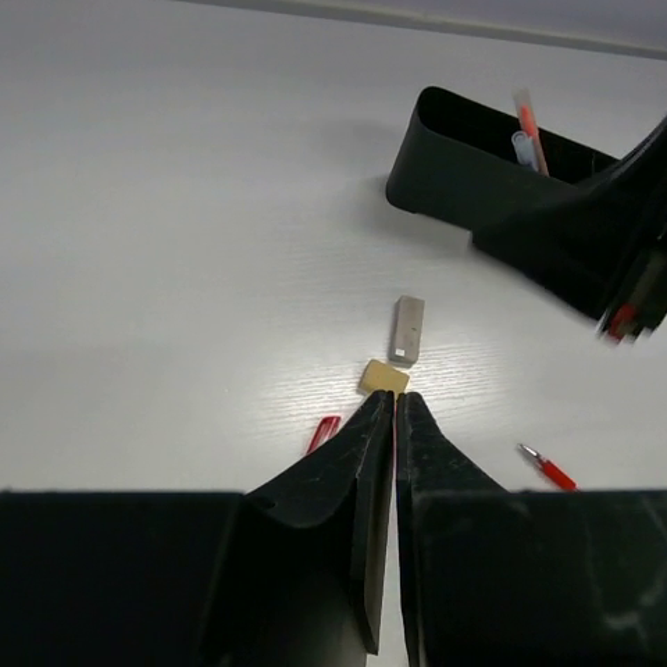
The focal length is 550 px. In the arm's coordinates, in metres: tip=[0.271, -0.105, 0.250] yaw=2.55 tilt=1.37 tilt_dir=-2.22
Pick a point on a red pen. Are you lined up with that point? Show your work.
Red pen: at (548, 468)
Where the gripper would land if lowered vertically: (292, 526)
Error right in the image ≈ 0.191 m
Error up in the image ≈ 0.050 m
Image right, in the arm's axes = (cos(yaw), sin(yaw)) = (cos(2.55), sin(2.55)) = (-0.830, 0.558)
Image up, in the arm's axes = (-sin(yaw), cos(yaw)) = (-0.558, -0.830)
Move = error right × image right + error up × image up = 0.191 × (-0.830, 0.558) + 0.050 × (-0.558, -0.830) = (-0.186, 0.065) m
Goal = tip + move = (0.271, -0.105) + (-0.186, 0.065) = (0.085, -0.040) m
Length of the move = √((-0.186)² + 0.065²) = 0.197 m
Lined up (within 0.02 m)? 0.197 ≥ 0.02, so no
